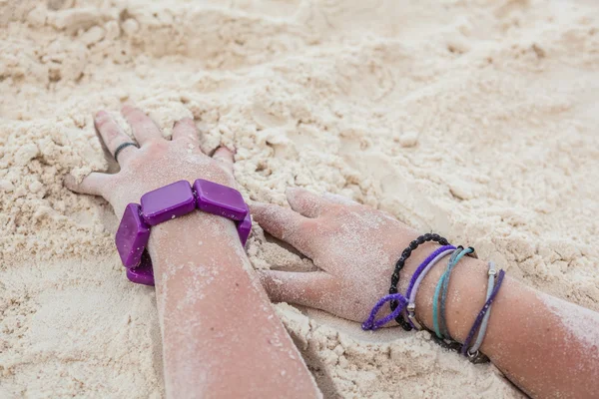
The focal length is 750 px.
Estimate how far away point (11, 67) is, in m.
0.575
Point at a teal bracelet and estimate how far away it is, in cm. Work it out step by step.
Position in the image: (444, 287)
Edge pixels: (436, 335), (458, 247)
Size in the image = √((458 − 436)² + (335 − 247)²) = 91 px
Physical size ≈ 5.4 cm
Distance = focal length × physical size ÷ size in the image = 750 × 5.4 ÷ 91 = 44.5 cm
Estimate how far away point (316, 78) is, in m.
0.613
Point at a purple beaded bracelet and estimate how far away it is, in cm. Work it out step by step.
Position in the image: (170, 210)
Edge pixels: (117, 245), (237, 191)
Size in the image = √((237 − 117)² + (245 − 191)²) = 132 px
Physical size ≈ 8.0 cm
Distance = focal length × physical size ÷ size in the image = 750 × 8.0 ÷ 132 = 45.5 cm
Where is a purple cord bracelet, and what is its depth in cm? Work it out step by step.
Position in the image: (397, 297)
Edge pixels: (366, 329), (446, 245)
Size in the image = √((446 − 366)² + (329 − 245)²) = 116 px
Physical size ≈ 7.0 cm
Distance = focal length × physical size ÷ size in the image = 750 × 7.0 ÷ 116 = 45.3 cm
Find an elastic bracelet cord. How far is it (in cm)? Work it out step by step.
Position in the image: (402, 264)
Edge pixels: (395, 320), (423, 234)
Size in the image = √((423 − 395)² + (320 − 234)²) = 90 px
Physical size ≈ 5.6 cm
Distance = focal length × physical size ÷ size in the image = 750 × 5.6 ÷ 90 = 46.7 cm
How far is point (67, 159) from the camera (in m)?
0.516
